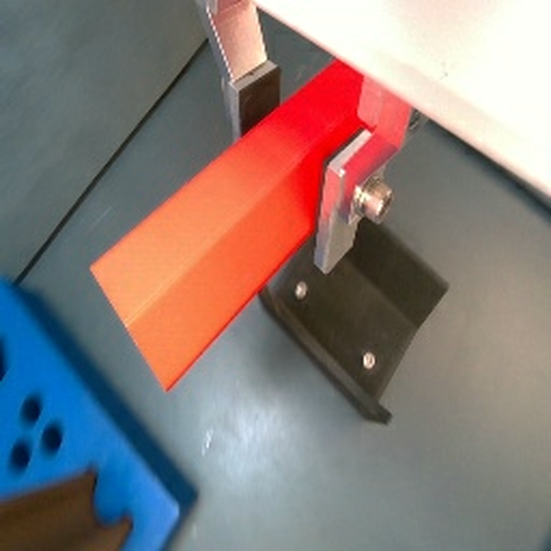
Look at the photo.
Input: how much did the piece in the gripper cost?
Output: i can't tell what it cost from a photo.
Input: Compute the depth of the fixture seen at column 356, row 323 in camera coordinates.
Output: 30.4 cm
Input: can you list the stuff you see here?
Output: i see an orange-red angular piece, metal gripper fingers with a bolt, a black bracket with two screws, a blue block with holes, a brownish piece at the lower left and a dark grey surface.
Input: Estimate the real-world distance between the spot at column 57, row 168 and the fixture seen at column 356, row 323.
Output: 31.7 cm
Input: What is the depth value of the spot at column 259, row 261?
Output: 12.4 cm
Input: In terms of depth, which comes first from the camera: the spot at column 57, row 168 or the spot at column 259, row 166?
Output: the spot at column 259, row 166
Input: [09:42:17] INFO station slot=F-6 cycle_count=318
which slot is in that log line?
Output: the slot is F-6.
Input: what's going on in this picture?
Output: a gripper is holding a long orange-red angular piece above a dark grey surface, near a black holder screwed down to it and a blue block with holes.
